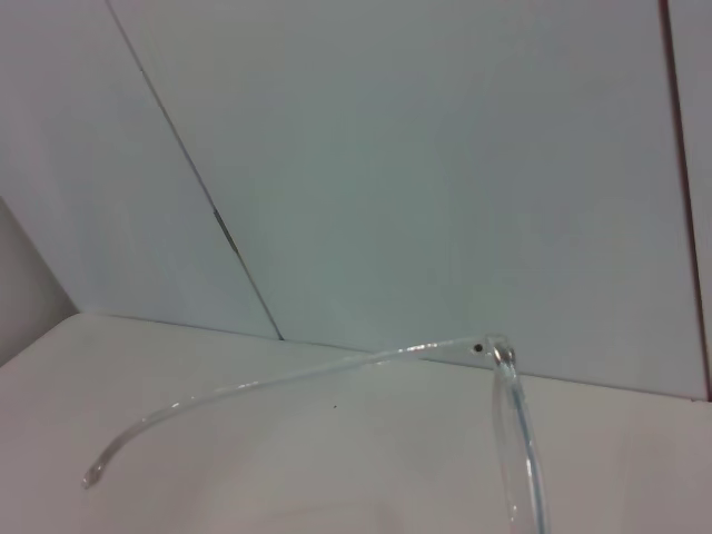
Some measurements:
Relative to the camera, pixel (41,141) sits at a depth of 27.8 inches.
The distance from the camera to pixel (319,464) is 20.0 inches.
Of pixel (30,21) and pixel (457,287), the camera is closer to pixel (457,287).
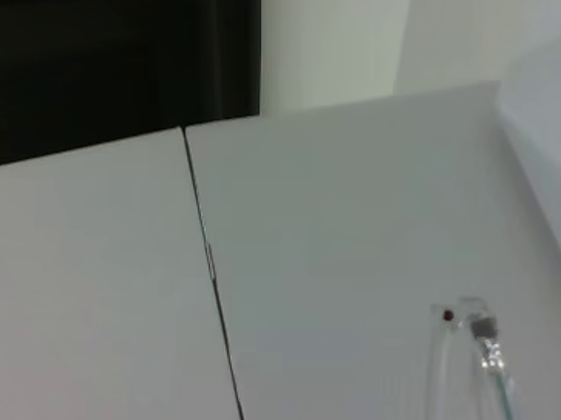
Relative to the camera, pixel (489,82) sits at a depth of 42.6 inches.
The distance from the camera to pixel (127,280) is 36.9 inches.
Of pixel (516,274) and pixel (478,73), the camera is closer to pixel (516,274).
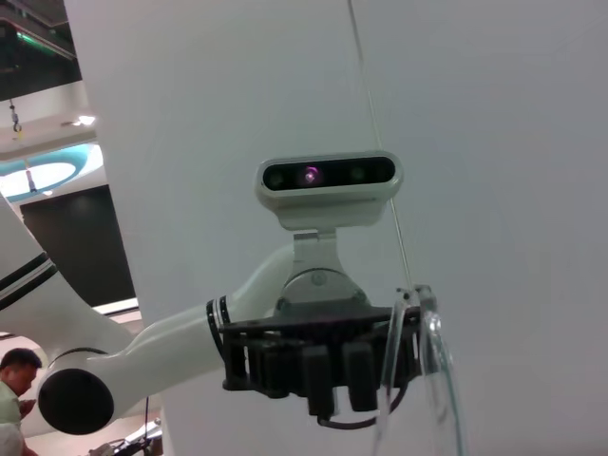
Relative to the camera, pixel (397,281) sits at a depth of 30.4 inches.
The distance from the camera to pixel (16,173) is 220.6 inches.
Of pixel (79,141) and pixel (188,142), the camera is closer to pixel (188,142).
